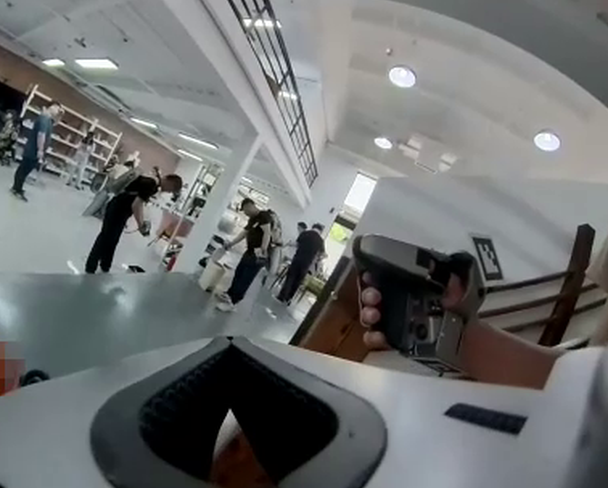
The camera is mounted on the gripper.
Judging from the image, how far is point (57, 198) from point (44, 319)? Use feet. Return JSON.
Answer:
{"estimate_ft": 13.7}
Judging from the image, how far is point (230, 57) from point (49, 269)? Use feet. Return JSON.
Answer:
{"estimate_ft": 9.9}
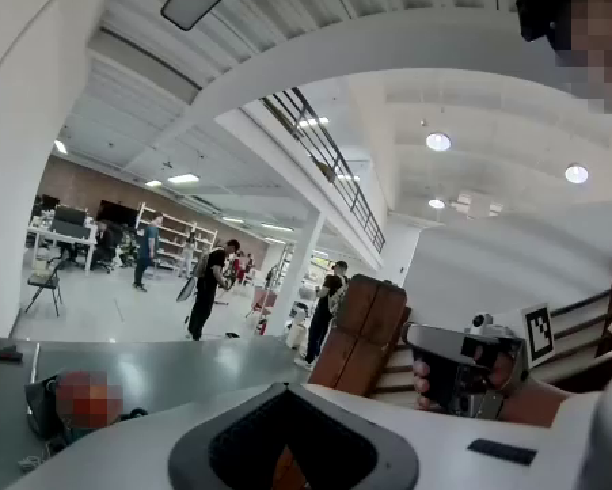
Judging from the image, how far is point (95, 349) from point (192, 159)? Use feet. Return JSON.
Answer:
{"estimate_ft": 11.5}
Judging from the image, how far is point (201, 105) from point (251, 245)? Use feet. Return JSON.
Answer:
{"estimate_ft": 16.4}
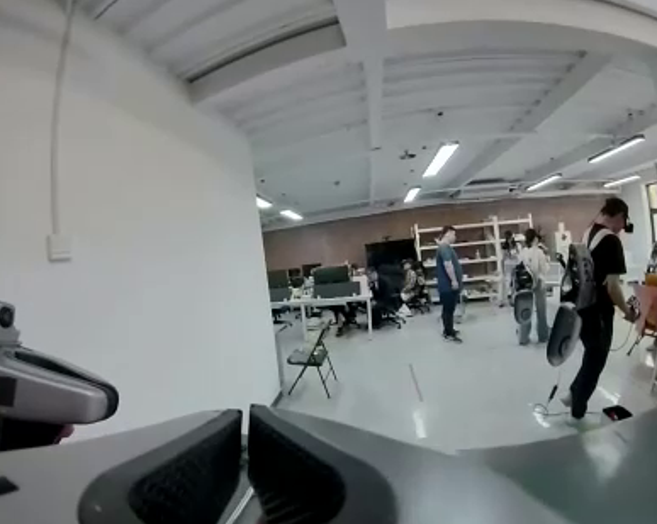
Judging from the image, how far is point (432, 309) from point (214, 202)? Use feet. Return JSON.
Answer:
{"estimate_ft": 18.8}
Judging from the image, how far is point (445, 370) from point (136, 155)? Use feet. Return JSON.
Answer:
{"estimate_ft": 12.0}
